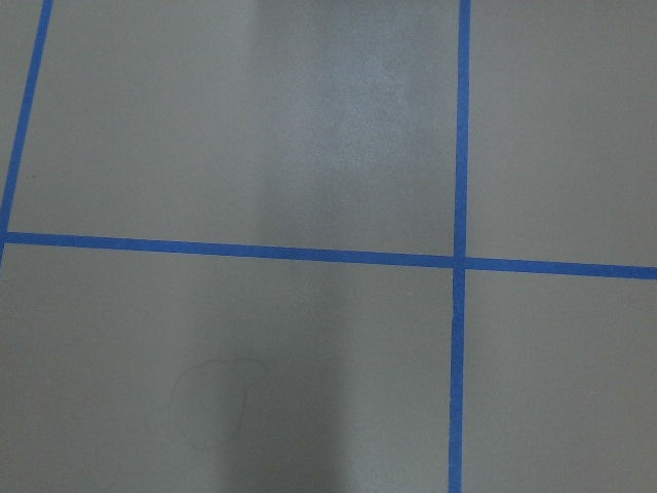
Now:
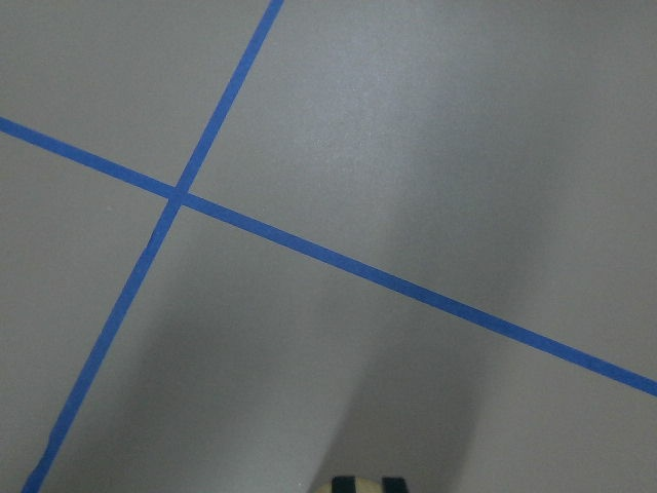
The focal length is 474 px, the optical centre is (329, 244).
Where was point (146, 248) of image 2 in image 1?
[453, 315]
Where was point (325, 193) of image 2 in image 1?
[581, 217]
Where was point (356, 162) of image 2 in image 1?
[595, 180]
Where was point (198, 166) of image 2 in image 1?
[464, 231]
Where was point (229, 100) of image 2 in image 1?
[463, 164]
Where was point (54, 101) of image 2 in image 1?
[319, 217]
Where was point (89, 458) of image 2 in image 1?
out of view
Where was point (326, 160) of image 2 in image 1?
[569, 188]
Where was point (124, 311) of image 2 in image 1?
[461, 375]
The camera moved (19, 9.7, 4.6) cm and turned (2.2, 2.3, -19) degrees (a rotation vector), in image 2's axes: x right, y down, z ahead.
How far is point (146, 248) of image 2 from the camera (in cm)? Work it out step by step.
In image 1: (453, 315)
Lens distortion: small
Without the rotation = (453, 315) rotated by (-2.2, -2.3, 19) degrees = (401, 366)
Shift in x = 401 - 146 = 255 px
Pixels from centre = 401 - 329 = 72 px
Depth = (focal length * move right - pixels from centre * move ahead) / shift = (474 * 19 - 72 * 4.6) / 255 = (9006 - 331.2) / 255 = 8674.8 / 255 = 34.0 cm
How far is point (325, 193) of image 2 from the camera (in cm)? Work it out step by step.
In image 1: (581, 217)
Lens distortion: small
Without the rotation = (581, 217) rotated by (-2.2, -2.3, 19) degrees = (550, 314)
Shift in x = 550 - 325 = 225 px
Pixels from centre = 550 - 329 = 221 px
Depth = (focal length * move right - pixels from centre * move ahead) / shift = (474 * 19 - 221 * 4.6) / 225 = (9006 - 1016.6) / 225 = 7989.4 / 225 = 35.5 cm
